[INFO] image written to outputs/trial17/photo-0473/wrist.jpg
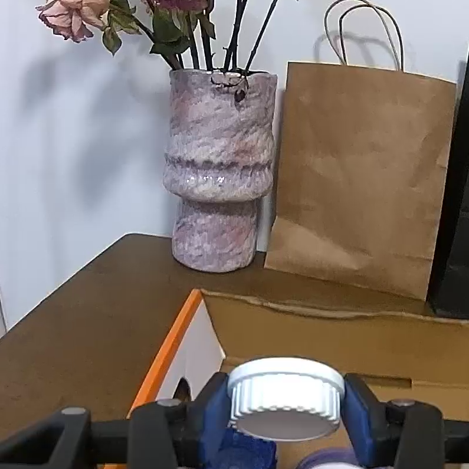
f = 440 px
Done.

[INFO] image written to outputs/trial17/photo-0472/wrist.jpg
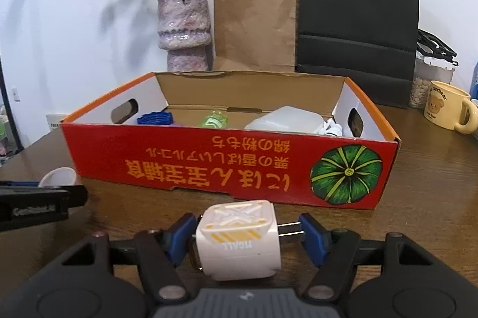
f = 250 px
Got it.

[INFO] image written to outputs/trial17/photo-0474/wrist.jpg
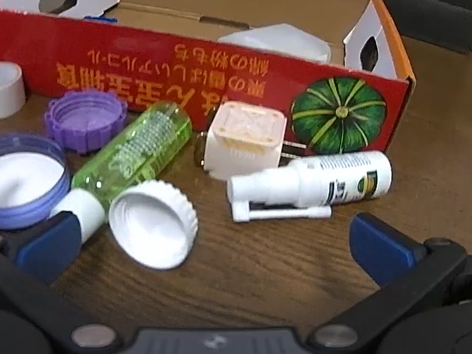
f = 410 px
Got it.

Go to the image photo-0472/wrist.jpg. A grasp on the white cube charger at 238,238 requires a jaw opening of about 40 millimetres.
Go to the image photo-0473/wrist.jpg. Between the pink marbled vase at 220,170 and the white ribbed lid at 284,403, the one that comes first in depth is the white ribbed lid.
